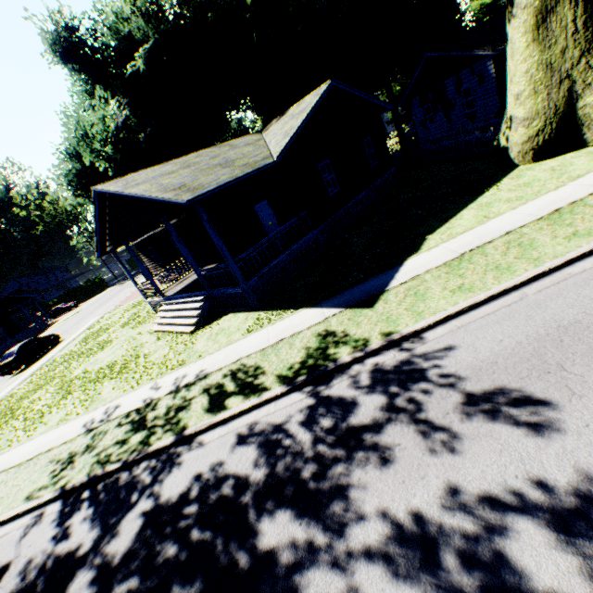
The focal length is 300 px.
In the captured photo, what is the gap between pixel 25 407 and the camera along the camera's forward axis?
45.0ft

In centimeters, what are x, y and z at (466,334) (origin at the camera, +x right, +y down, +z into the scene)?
(316, 70, 550)

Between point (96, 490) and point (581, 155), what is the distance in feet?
57.0

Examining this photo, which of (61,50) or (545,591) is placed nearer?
(545,591)

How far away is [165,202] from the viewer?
9.67m

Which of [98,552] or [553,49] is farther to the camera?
[553,49]

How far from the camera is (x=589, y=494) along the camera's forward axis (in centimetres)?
292

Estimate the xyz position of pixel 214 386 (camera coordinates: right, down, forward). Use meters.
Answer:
(-2.11, 2.33, 7.64)

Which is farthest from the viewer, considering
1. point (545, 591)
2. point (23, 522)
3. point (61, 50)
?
point (61, 50)

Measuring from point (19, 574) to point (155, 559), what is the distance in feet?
10.3

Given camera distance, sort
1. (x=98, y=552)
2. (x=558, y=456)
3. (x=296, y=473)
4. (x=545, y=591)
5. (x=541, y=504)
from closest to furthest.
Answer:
(x=545, y=591) < (x=541, y=504) < (x=558, y=456) < (x=296, y=473) < (x=98, y=552)

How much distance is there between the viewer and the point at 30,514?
664 cm

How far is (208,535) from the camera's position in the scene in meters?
4.32

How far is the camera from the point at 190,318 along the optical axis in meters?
13.0

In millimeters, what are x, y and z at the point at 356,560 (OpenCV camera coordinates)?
(663, 2924, 3289)

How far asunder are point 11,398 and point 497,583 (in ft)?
73.4

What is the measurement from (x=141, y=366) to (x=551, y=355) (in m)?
12.4

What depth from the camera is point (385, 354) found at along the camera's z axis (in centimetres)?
600

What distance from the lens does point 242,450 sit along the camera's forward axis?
547cm

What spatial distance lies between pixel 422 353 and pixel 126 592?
229 inches

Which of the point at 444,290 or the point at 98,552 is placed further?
the point at 444,290

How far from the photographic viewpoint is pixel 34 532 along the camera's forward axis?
606 cm

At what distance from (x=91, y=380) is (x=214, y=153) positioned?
1181cm
